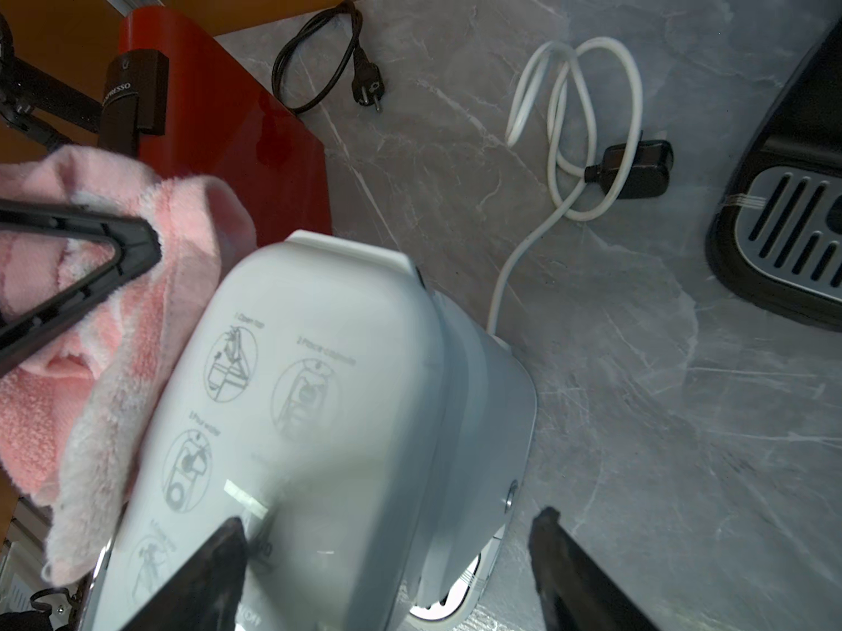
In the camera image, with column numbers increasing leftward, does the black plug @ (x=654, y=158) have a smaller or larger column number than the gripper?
smaller
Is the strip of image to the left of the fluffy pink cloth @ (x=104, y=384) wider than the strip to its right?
no
